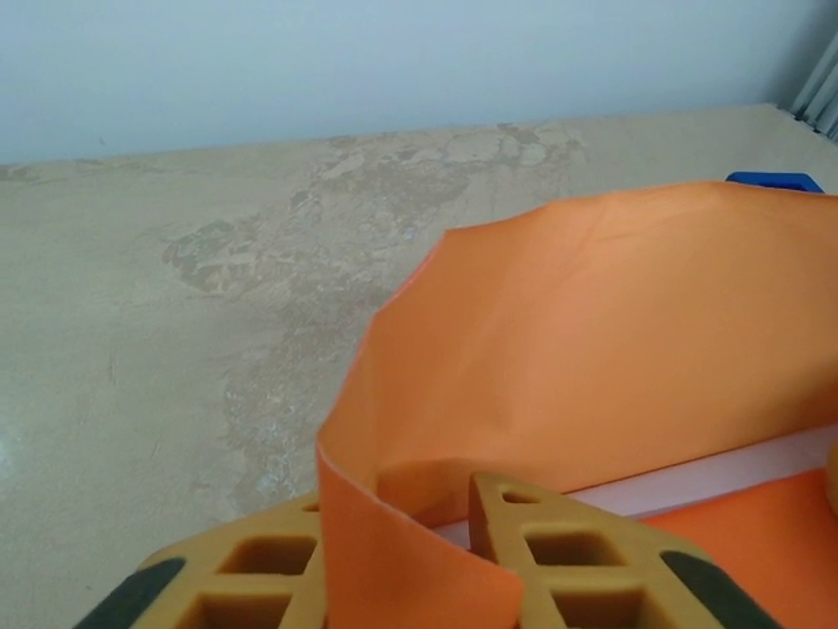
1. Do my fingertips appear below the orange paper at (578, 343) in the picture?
Yes.
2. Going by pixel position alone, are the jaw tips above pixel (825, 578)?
Yes.
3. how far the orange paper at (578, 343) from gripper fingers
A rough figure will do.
About 4 cm straight-line.
